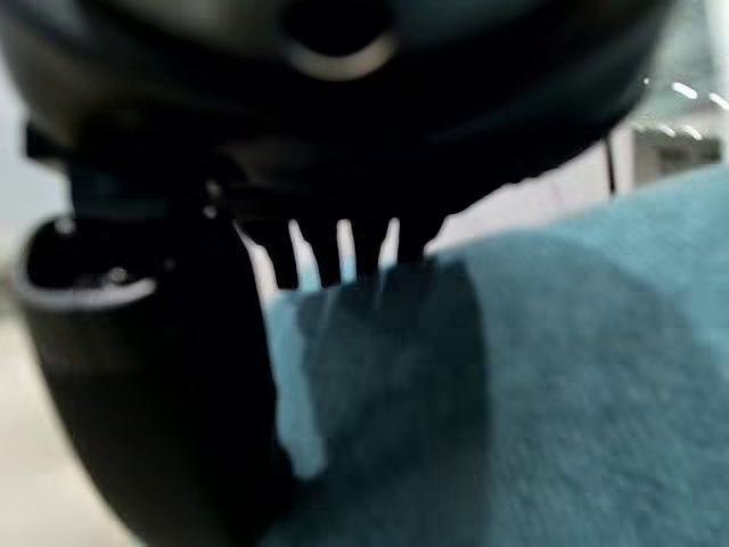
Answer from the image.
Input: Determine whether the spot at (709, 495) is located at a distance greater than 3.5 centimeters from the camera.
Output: yep
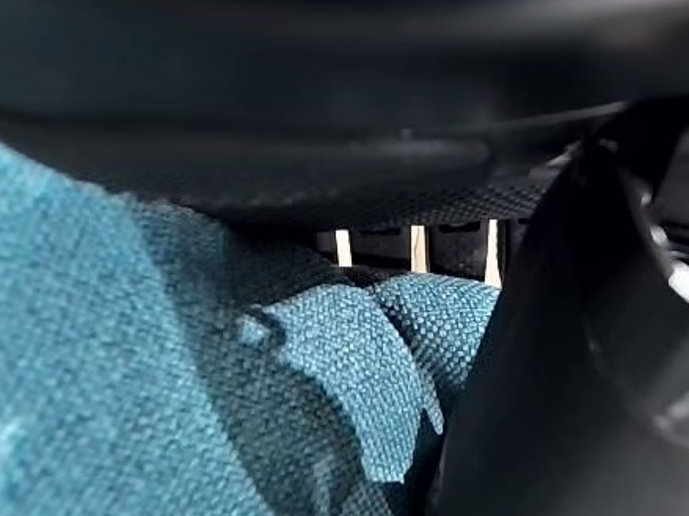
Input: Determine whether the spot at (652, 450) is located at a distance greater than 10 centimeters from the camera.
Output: nope
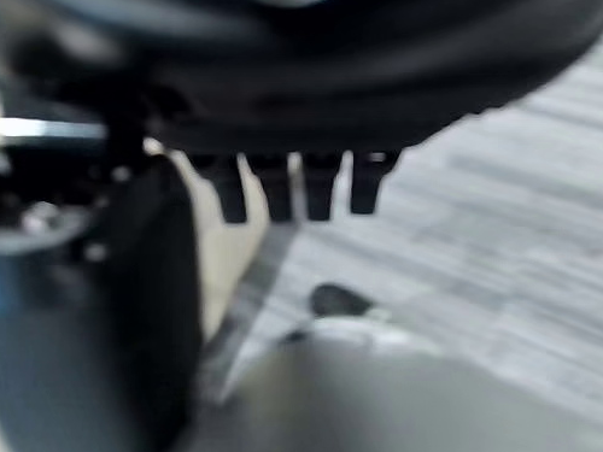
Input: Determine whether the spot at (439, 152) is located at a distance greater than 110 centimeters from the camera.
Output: nope
